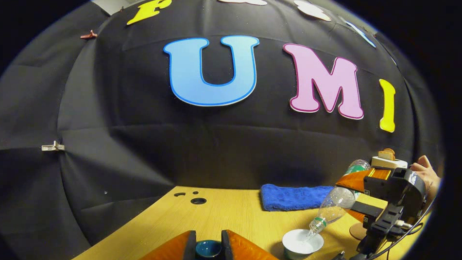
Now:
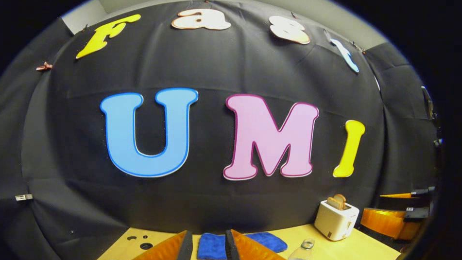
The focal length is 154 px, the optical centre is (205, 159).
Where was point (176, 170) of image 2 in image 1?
[245, 97]
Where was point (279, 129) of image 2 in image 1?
[330, 73]
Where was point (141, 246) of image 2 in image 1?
[191, 201]
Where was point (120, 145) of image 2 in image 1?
[185, 77]
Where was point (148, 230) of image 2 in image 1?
[198, 187]
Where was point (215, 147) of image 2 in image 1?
[280, 82]
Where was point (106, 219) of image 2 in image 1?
[150, 175]
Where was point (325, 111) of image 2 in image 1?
[360, 68]
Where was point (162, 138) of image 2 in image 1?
[230, 70]
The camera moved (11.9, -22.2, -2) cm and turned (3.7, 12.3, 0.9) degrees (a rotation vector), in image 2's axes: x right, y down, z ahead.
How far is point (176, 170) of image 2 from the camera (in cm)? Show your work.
Same point in image 1: (245, 97)
Lens distortion: too large to triangulate
Depth by eye ≈ 49.8 cm
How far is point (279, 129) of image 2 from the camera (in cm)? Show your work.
Same point in image 1: (330, 73)
Lens distortion: too large to triangulate
Depth by eye ≈ 46.0 cm
